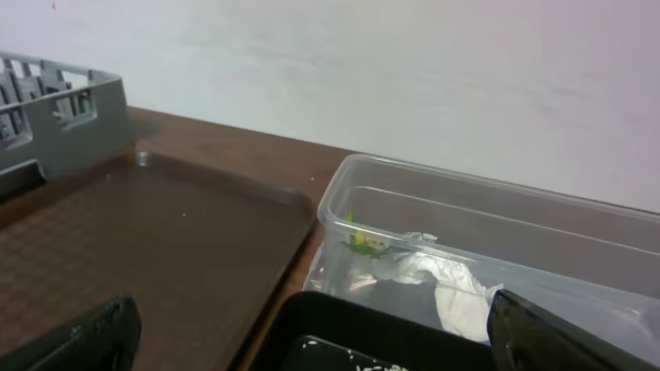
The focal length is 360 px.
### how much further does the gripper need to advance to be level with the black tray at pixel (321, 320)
roughly 5.5 inches

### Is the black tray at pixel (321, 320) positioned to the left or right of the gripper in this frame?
right

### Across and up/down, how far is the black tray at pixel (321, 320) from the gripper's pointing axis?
0.4 inches to the right, 5.3 inches down

